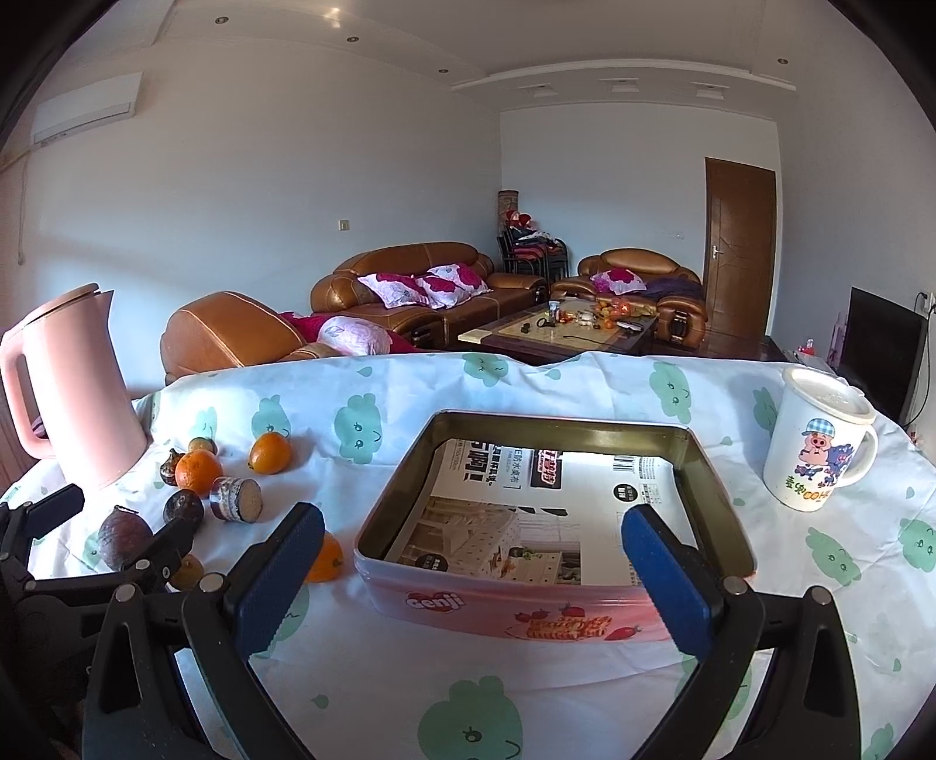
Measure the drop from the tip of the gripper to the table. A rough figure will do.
I'd estimate 3 inches.

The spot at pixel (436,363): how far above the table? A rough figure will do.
It's 2 inches up.

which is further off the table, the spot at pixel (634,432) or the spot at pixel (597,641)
The spot at pixel (634,432) is higher.

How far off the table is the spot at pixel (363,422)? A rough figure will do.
Its height is 1 inch.

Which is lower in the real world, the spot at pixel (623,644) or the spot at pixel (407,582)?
It's the spot at pixel (623,644).

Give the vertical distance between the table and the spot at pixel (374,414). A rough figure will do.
It's 1 inch up.

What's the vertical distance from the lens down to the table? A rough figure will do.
The camera is at 7 inches.

